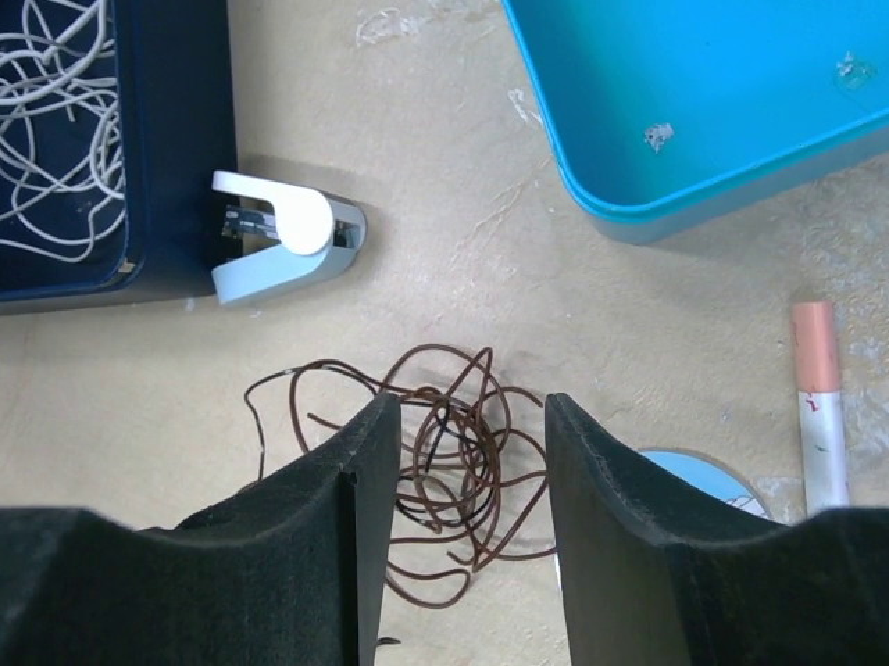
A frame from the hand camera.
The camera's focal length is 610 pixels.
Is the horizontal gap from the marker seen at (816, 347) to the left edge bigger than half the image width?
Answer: yes
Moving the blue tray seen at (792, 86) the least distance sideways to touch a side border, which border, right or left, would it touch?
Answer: right
